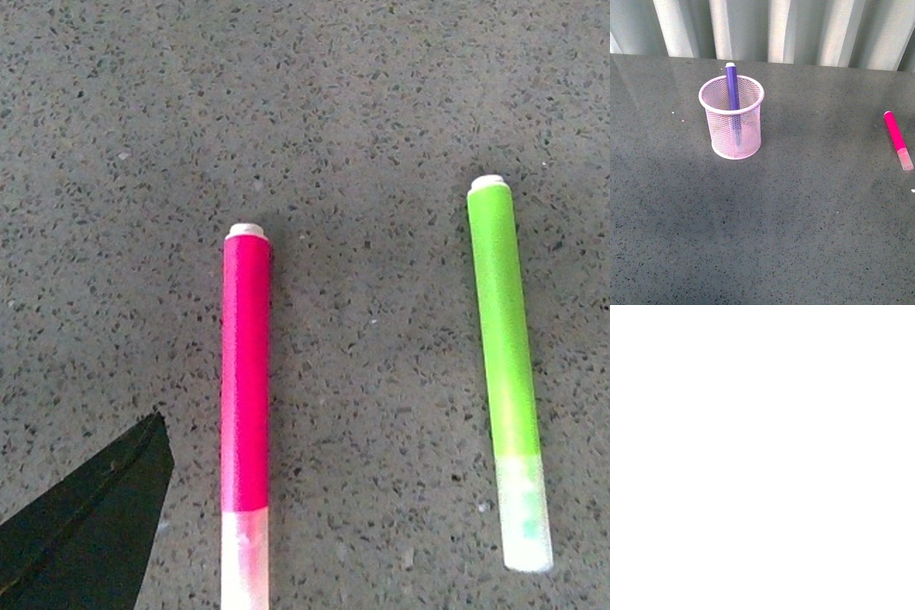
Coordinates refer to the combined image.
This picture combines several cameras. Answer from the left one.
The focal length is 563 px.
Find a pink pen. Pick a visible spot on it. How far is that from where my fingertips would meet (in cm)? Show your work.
Where the fingertips would meet: pixel (388, 432), depth ≈ 10.0 cm
Pink pen: pixel (247, 413), depth ≈ 18.0 cm
Forward = object depth - fingertip depth = 18.0 - 10.0 = 8.0 cm
Right of the fingertips ≈ -3.9 cm
Down from the fingertips ≈ 1.2 cm
Total distance = √(forward² + right² + down²) = √(8.0² + (-3.9)² + 1.2²) = 9.0 cm
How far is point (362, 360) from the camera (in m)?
0.19
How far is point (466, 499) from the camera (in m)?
0.18
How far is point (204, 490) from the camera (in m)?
0.19
